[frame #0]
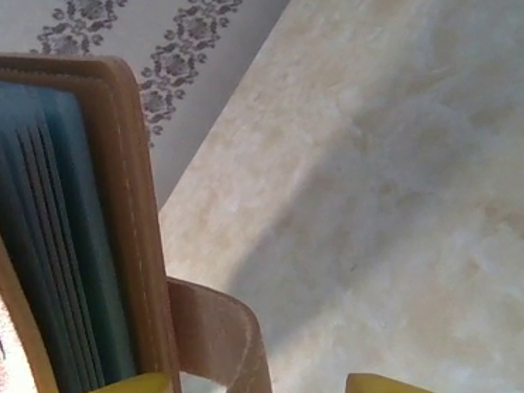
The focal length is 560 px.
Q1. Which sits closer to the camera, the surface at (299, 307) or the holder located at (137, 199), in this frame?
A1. The holder located at (137, 199).

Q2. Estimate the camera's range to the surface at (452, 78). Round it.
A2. 43 cm.

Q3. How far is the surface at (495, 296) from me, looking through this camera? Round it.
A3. 32 cm.

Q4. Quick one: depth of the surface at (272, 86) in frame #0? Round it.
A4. 67 cm.

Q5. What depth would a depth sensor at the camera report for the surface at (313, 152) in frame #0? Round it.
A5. 53 cm.

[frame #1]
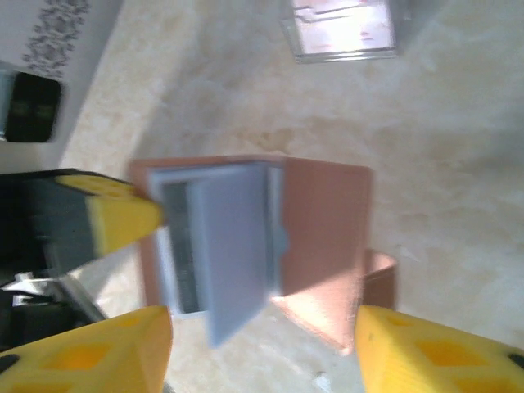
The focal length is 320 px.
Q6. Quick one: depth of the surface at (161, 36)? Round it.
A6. 52 cm.

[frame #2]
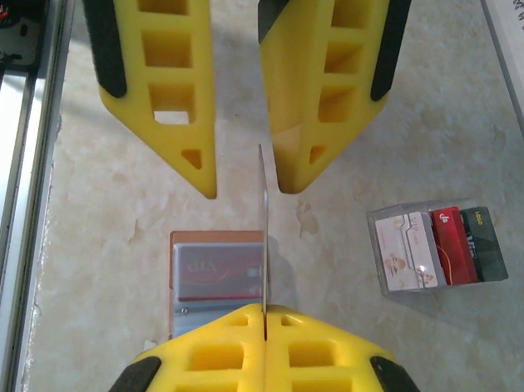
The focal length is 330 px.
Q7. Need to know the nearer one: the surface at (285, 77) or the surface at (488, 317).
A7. The surface at (285, 77).

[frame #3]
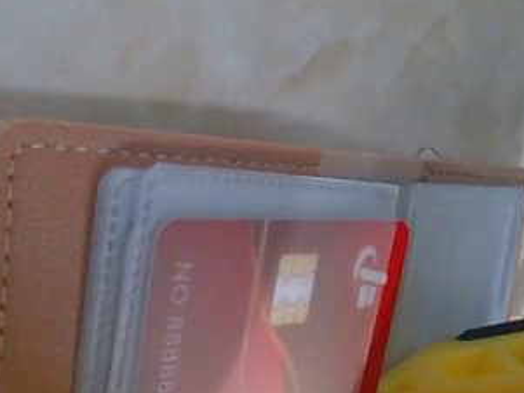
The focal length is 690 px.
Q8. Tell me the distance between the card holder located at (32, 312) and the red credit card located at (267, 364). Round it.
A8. 4 cm.

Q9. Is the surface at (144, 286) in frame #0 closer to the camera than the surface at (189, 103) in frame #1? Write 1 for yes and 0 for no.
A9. 1

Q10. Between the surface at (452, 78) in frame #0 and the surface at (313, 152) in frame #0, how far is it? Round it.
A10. 15 cm.

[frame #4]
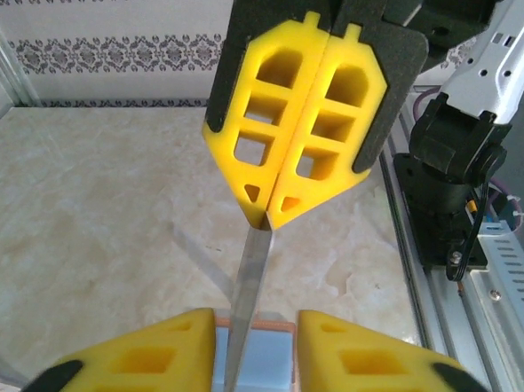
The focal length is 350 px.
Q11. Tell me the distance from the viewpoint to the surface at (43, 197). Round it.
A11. 51 cm.

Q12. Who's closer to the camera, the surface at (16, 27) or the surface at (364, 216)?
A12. The surface at (364, 216).

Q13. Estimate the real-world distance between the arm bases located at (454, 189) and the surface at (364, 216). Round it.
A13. 11 cm.

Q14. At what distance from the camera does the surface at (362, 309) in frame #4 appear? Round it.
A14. 37 cm.

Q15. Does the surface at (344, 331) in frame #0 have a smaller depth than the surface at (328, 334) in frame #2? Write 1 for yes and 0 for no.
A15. 0

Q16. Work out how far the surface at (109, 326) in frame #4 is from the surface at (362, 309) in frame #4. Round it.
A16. 27 cm.

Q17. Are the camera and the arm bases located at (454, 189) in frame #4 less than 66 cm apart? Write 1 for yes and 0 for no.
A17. 1

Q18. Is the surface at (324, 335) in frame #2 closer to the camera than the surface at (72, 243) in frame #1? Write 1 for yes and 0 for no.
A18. 1

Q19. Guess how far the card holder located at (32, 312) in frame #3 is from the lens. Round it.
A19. 8 cm.

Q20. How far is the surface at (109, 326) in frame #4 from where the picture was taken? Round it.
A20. 36 cm.

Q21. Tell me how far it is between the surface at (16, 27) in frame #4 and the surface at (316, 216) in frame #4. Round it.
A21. 68 cm.

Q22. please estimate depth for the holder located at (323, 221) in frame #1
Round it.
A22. 17 cm.

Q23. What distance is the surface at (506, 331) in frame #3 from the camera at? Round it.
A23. 15 cm.

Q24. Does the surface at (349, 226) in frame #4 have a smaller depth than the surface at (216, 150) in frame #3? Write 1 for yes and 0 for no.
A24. 0

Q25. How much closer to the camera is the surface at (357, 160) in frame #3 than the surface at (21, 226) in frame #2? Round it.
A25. 17 cm.

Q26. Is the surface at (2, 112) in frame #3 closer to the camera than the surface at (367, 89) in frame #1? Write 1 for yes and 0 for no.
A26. 1

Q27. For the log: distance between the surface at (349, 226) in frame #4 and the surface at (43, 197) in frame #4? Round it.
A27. 44 cm.

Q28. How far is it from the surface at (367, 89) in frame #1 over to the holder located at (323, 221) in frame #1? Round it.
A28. 16 cm.

